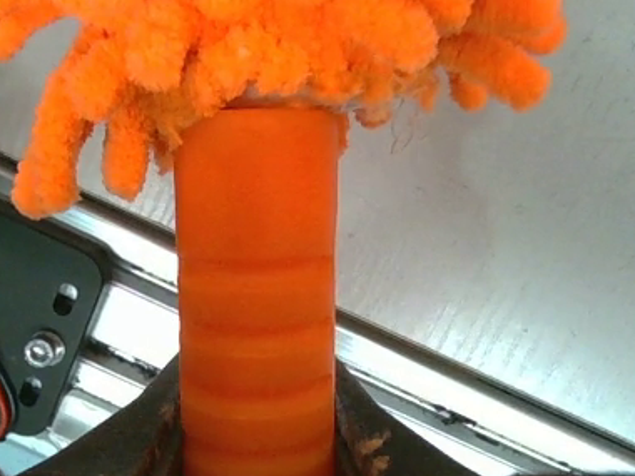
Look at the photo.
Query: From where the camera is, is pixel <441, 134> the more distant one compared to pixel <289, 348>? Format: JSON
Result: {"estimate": true}
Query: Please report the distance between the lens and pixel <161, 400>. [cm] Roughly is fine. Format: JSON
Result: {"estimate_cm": 10}
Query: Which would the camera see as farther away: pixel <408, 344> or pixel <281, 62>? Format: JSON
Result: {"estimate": "pixel <408, 344>"}
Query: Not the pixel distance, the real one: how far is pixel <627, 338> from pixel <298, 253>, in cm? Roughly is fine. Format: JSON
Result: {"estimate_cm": 16}
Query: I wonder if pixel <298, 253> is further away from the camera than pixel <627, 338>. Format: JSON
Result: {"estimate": false}
